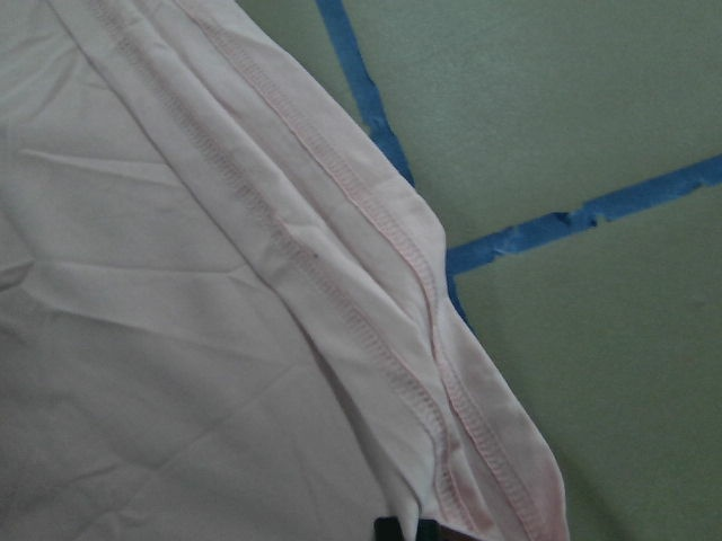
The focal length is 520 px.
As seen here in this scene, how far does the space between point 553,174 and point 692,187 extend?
0.050 m

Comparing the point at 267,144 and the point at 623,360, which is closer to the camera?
the point at 623,360

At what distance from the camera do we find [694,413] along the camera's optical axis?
0.172m

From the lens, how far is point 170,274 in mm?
196

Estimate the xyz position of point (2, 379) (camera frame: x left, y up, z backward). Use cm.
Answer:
(13.2, -4.1, -19.0)

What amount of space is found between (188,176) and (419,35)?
109 mm

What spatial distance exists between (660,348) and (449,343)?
72mm

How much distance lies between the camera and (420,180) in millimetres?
199

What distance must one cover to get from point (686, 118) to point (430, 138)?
0.097 metres

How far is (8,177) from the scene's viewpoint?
21.0 centimetres

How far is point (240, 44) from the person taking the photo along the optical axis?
8.54 inches

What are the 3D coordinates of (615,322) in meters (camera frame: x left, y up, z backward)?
(-0.088, -0.019, -0.181)

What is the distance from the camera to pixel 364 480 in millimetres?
172

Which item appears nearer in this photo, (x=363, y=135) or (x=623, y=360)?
(x=623, y=360)

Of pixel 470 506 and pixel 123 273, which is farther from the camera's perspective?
pixel 123 273

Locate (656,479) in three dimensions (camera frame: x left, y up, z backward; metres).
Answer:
(-0.095, -0.068, -0.168)

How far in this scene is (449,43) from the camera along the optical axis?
0.695ft

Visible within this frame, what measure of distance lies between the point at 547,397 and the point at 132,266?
15.7 centimetres

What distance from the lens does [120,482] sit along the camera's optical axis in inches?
7.08

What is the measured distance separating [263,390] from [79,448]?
68mm

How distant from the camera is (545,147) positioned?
19.9cm
